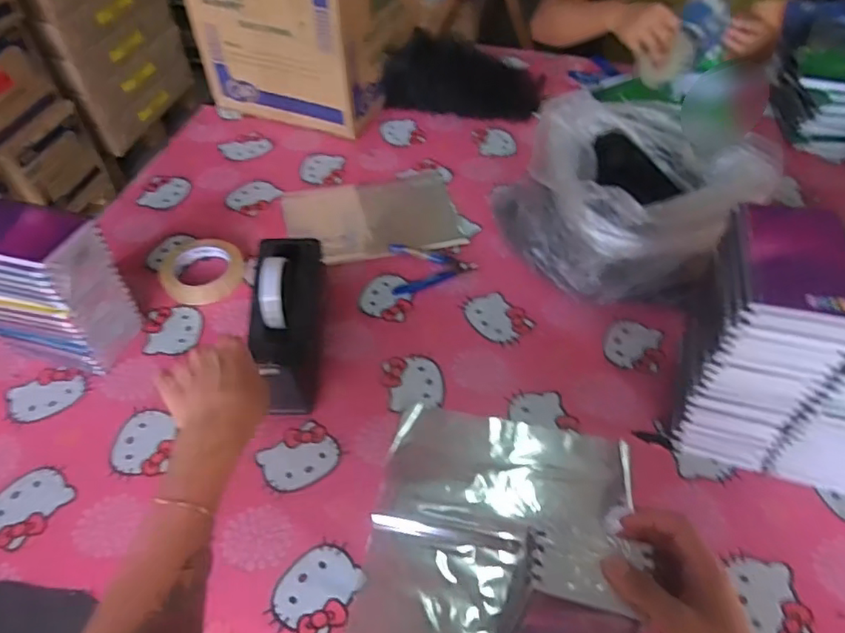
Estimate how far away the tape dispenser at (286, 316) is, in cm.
67.6
